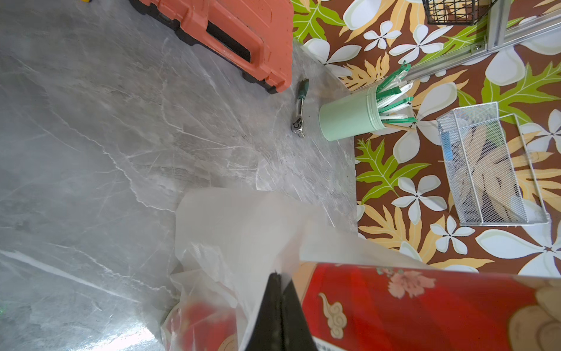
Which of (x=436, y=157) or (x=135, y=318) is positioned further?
(x=436, y=157)

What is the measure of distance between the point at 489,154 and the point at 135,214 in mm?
802

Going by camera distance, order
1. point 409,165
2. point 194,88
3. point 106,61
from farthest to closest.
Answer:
point 409,165, point 194,88, point 106,61

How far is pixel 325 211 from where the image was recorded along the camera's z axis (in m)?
0.559

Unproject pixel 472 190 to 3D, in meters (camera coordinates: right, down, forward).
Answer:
(0.450, 0.033, 0.470)

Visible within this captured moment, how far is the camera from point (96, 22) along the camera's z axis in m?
0.227

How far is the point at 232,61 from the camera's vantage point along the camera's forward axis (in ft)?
1.063

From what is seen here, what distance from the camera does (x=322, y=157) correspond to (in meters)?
0.573

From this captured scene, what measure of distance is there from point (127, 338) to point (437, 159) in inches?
31.42

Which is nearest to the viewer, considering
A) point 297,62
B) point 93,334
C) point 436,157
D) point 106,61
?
point 93,334

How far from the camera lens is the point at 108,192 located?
0.223 metres

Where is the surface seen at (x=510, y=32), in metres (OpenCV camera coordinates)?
(0.598, -0.347, 0.520)

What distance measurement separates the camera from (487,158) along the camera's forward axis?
1.776 feet

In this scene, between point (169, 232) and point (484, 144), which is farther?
point (484, 144)

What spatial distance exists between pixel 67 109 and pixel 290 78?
33.0cm

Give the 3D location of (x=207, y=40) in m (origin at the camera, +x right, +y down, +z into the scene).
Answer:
(-0.107, -0.184, 0.288)

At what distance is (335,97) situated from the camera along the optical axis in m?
0.659

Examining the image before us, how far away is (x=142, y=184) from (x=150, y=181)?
0.010m

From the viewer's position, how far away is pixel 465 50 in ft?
1.902

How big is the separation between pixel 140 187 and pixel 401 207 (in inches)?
28.48

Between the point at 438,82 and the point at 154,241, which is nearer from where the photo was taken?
the point at 154,241

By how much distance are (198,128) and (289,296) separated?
286 millimetres

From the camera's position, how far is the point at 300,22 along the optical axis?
0.509 m
